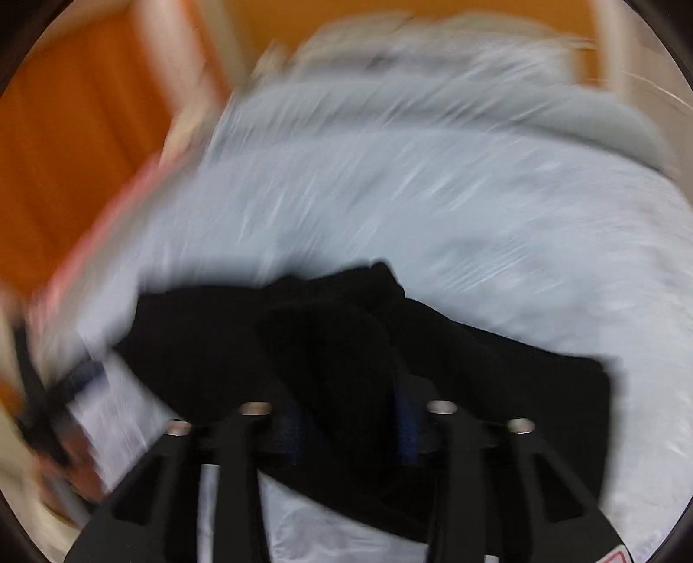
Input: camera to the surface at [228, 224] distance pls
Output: The surface at [228, 224] sits about 49.2cm away.
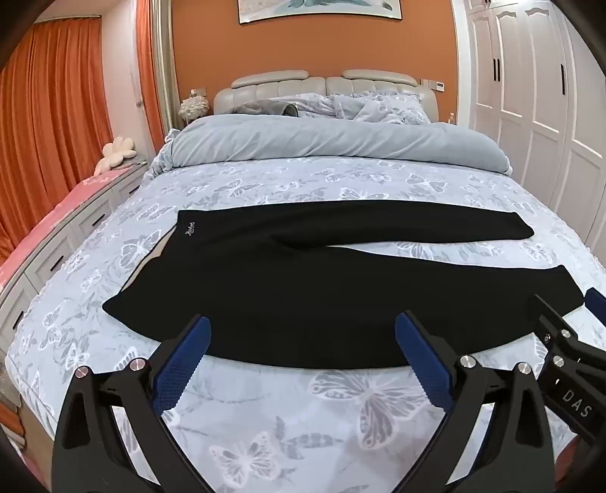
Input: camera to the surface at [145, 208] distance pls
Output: The surface at [145, 208] sits about 65.3cm away.
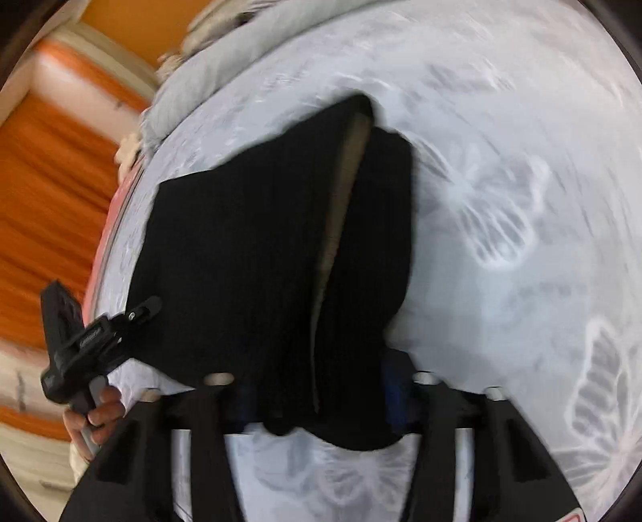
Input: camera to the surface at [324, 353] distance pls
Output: The surface at [324, 353] sits about 11.3cm away.
